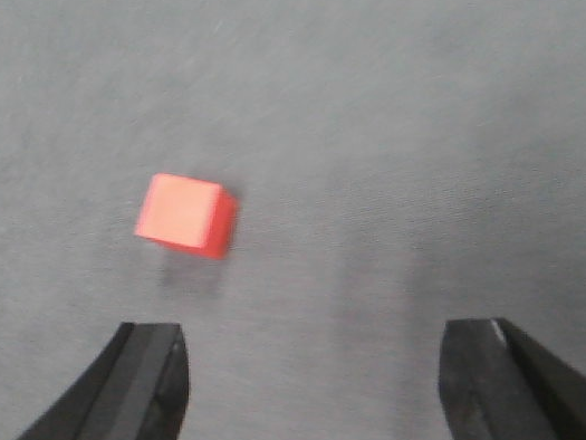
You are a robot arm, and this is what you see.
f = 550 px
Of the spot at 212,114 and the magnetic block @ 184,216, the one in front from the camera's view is the magnetic block @ 184,216.
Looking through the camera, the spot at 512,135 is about 301 mm away.
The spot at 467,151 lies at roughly 304 mm from the camera.
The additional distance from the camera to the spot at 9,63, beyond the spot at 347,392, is 98 mm.
